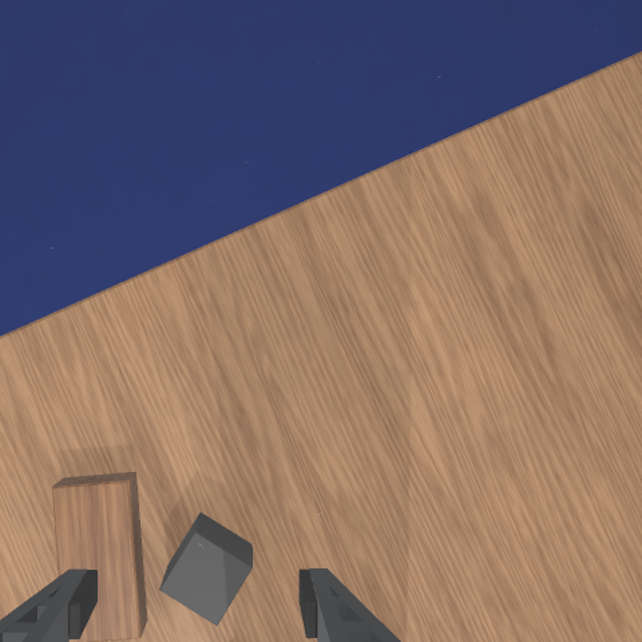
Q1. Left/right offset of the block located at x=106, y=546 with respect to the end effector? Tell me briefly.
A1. I'd say 2.8 inches to the left.

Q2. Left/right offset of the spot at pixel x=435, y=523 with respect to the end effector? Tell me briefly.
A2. I'd say 5.3 inches to the right.

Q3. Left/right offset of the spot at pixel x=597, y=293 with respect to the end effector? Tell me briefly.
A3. I'd say 9.5 inches to the right.

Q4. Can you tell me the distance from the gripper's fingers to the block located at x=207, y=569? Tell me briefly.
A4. Around 8.3 inches, I'd say.

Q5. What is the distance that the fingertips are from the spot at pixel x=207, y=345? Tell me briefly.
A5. About 9.6 inches straight-line.

